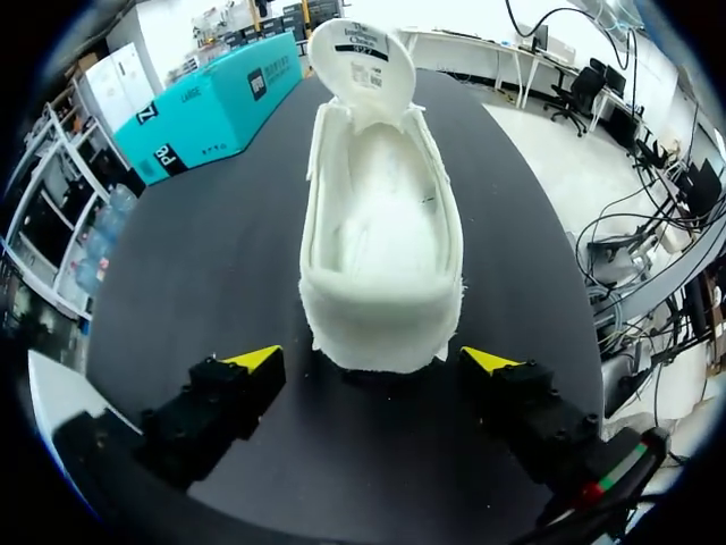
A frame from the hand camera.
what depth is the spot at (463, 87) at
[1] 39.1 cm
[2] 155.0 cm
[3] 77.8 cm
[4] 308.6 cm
[1]

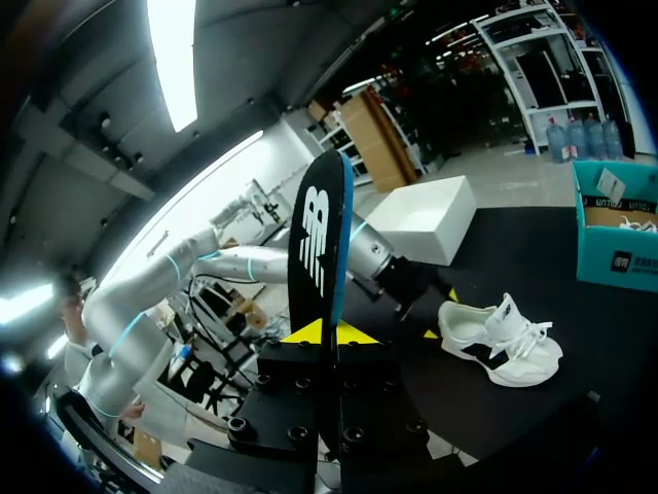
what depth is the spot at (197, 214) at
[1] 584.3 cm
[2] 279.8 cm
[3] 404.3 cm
[3]

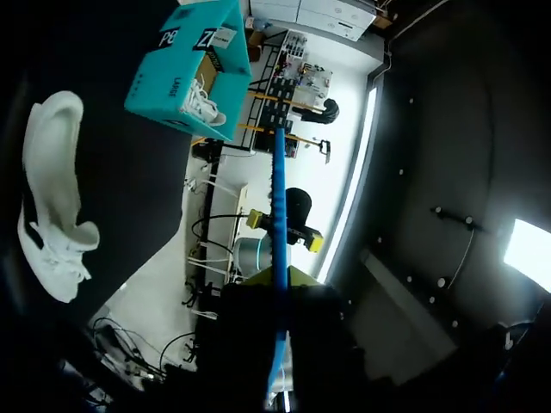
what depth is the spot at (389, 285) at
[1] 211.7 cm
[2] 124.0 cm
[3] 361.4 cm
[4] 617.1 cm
[1]

